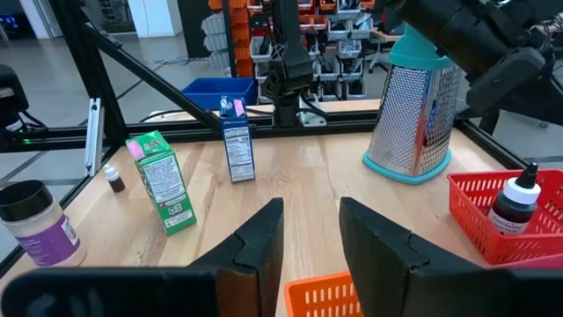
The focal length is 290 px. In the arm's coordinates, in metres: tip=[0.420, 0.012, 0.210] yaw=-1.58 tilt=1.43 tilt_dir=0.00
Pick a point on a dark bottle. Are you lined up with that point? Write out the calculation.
Dark bottle: at (515, 204)
Where the gripper would land if lowered vertically: below the image
Gap right in the image ≈ 0.220 m
Gap up in the image ≈ 0.145 m
Image right, in the arm's axes = (cos(yaw), sin(yaw)) = (cos(-1.58), sin(-1.58)) = (-0.009, -1.000)
Image up, in the arm's axes = (-sin(yaw), cos(yaw)) = (1.000, -0.009)
Move = gap right × image right + gap up × image up = 0.220 × (-0.009, -1.000) + 0.145 × (1.000, -0.009) = (0.143, -0.221) m
Target = tip + move = (0.420, 0.012) + (0.143, -0.221) = (0.563, -0.209) m
Length of the move = √(0.143² + (-0.221)²) = 0.263 m
Lined up (within 0.02 m)? 0.263 ≥ 0.02, so no
